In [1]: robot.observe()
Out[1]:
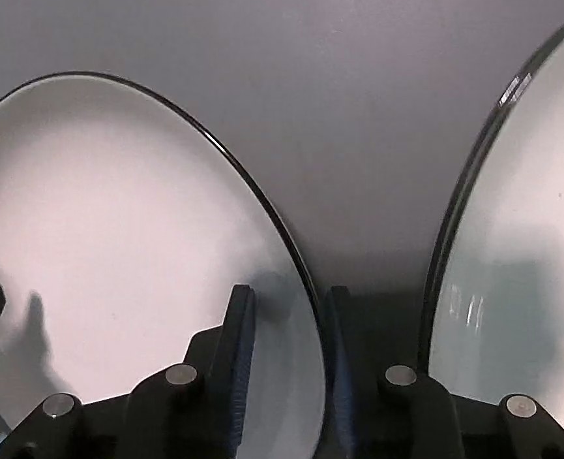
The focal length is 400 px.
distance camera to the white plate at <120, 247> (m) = 0.139
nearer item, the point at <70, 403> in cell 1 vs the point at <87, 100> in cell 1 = point at <70, 403> in cell 1
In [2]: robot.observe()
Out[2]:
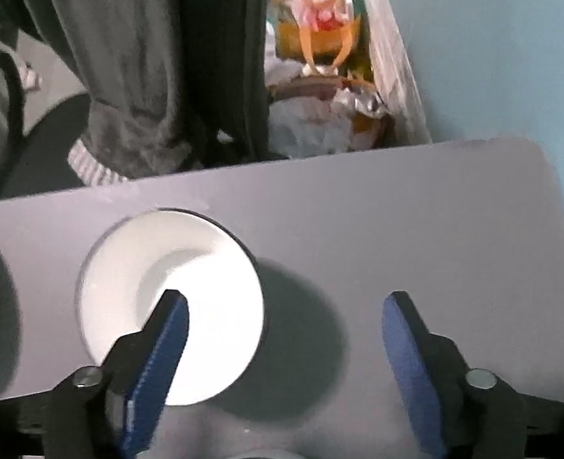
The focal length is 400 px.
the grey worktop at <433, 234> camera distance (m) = 0.290
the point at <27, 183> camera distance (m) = 0.549
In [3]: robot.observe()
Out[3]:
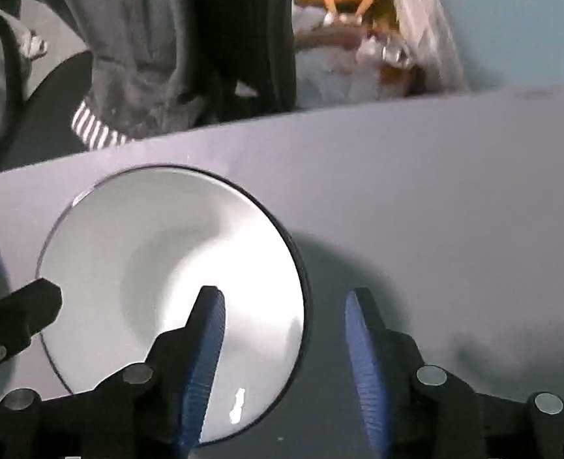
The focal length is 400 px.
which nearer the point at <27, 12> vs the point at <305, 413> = point at <305, 413>
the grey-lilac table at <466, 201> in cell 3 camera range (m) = 0.231
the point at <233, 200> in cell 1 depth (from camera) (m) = 0.121
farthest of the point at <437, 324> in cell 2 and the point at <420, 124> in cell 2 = point at <420, 124> in cell 2
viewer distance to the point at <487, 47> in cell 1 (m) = 0.105
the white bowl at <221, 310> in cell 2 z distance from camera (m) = 0.275
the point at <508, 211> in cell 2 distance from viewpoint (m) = 0.289
